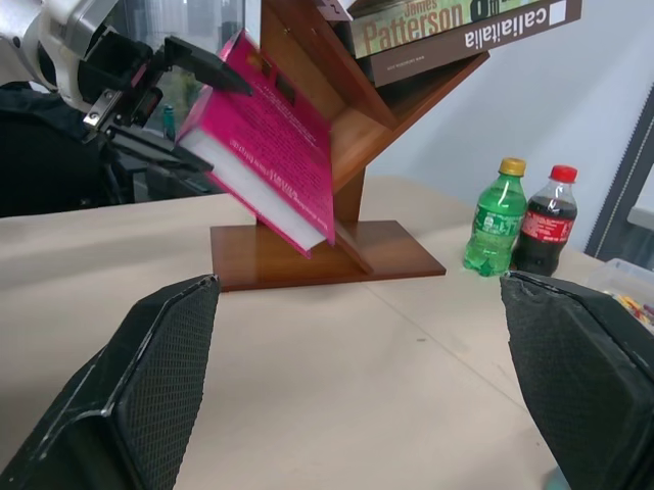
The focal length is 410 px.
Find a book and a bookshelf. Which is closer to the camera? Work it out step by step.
Book: pixel (399, 63), depth ≈ 39.5 cm
Bookshelf: pixel (373, 250), depth ≈ 57.5 cm
Comparison: 39.5 < 57.5
Closer to the camera: book
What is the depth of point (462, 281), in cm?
52.9
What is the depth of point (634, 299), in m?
0.50
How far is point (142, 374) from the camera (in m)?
0.06
